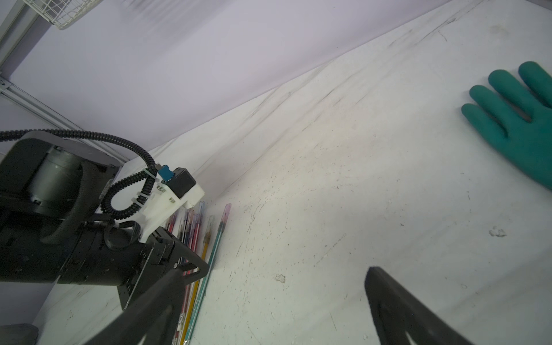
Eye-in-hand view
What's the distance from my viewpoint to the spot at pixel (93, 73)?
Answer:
21.3 inches
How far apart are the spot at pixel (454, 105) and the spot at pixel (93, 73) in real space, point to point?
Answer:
32.1 inches
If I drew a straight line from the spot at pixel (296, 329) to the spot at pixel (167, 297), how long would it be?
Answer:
7.4 inches
